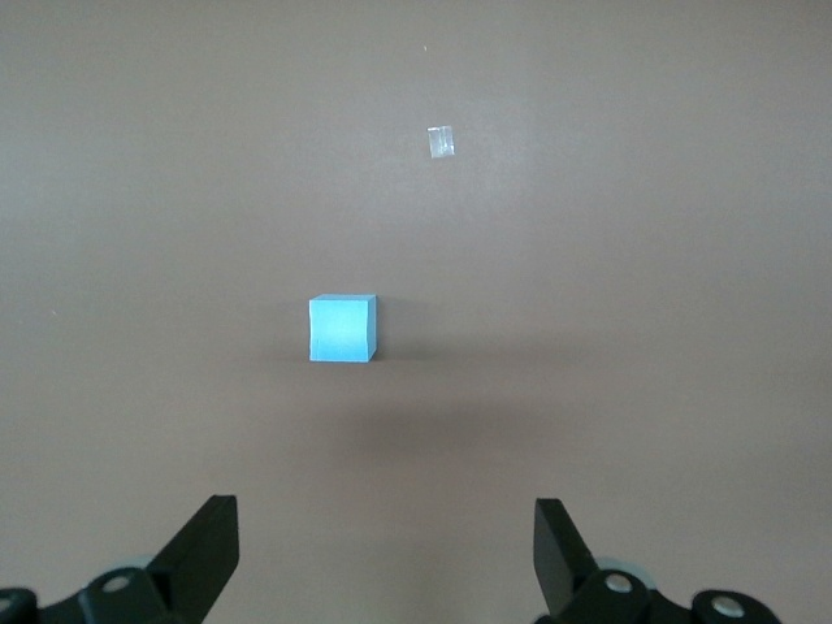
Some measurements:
How far does the arm still need to advance before the fingertips are even with the small light sky-blue matte cube? Tell me briefly. 33.4 centimeters forward.
Would you say the small light sky-blue matte cube is left or right of the gripper? Tell me briefly. Easy: left.
In the gripper frame, how far must I translate up or down so I'm aligned with the small light sky-blue matte cube? Answer in a sentence. Go 3.2 centimeters up.
